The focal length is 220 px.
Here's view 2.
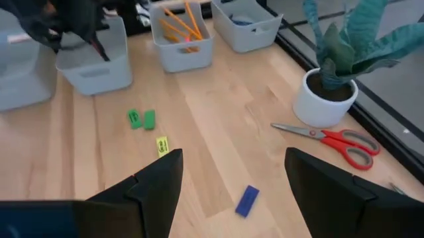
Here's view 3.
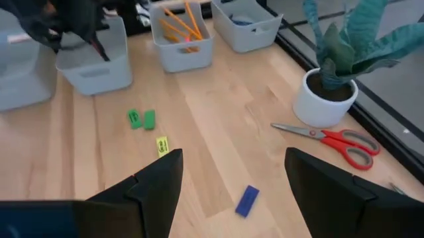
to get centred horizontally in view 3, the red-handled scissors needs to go left.
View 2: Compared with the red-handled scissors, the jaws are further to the left in the image.
